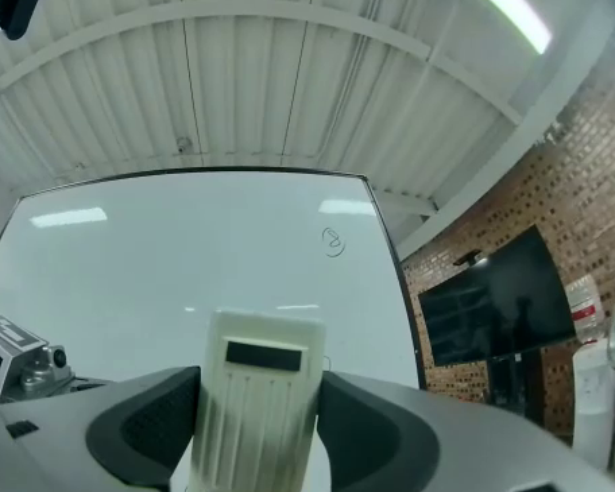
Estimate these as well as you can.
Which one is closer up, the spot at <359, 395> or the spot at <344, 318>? spot at <359, 395>
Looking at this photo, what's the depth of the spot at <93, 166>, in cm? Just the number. 119.4
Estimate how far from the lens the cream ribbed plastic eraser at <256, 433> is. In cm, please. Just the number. 6.6
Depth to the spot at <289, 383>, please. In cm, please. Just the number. 7.7
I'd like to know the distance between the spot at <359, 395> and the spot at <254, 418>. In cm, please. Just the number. 4.7
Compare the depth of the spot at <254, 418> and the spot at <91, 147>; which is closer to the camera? spot at <254, 418>
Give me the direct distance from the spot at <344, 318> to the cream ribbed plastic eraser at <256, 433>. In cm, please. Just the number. 31.4
